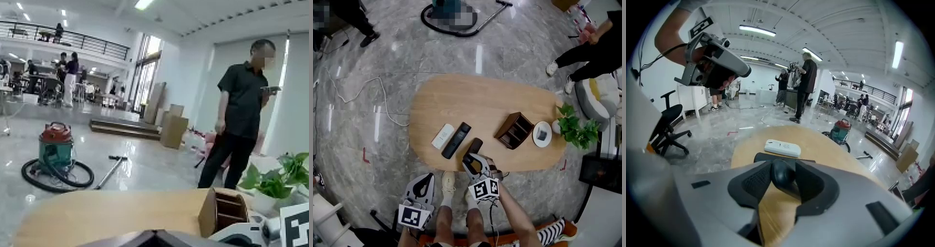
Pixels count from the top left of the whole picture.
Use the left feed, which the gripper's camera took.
camera range to the vacuum cleaner at pixel <57, 158>	1.31m.
pixel <30, 242> range from camera	0.24m.
camera proximity pixel <112, 2> vs pixel <112, 60>	Pixel <112, 2>.
farther item, pixel <198, 68> vs pixel <218, 235>	Pixel <198, 68>.
